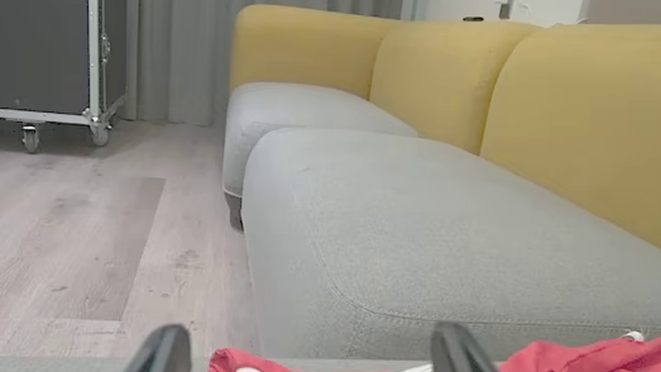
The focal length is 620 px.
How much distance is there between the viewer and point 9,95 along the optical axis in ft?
7.843

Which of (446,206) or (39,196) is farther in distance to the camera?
(39,196)

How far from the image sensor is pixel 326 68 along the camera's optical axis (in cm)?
283.2

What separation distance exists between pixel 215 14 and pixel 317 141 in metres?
2.431

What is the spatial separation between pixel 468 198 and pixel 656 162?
34.0cm

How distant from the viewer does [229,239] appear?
174.8 cm

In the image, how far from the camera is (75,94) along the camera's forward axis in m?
2.436

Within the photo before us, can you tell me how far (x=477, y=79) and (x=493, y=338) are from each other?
1.268 meters

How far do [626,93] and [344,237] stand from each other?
2.211 ft

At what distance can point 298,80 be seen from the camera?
2.832m

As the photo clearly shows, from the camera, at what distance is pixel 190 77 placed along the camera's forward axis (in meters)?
3.584

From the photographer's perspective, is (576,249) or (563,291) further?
(576,249)

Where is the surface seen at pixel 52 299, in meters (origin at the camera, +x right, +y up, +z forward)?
(-0.576, -0.232, 1.240)

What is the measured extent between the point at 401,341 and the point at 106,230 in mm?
1282

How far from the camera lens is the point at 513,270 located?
69.6 centimetres

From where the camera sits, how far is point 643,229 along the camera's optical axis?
1038 mm

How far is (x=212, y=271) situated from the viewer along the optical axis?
150.3cm

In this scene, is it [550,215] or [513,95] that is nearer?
[550,215]

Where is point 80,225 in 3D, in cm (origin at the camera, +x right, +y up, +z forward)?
(-69.2, -10.9, 169.4)

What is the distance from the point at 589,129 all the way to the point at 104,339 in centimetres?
101.2

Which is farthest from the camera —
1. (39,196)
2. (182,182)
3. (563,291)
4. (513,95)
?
(182,182)

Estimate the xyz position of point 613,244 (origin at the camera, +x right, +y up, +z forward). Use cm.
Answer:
(38.0, -8.0, 84.0)

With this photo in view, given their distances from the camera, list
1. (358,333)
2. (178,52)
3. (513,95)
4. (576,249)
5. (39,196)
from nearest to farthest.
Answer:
(358,333)
(576,249)
(513,95)
(39,196)
(178,52)
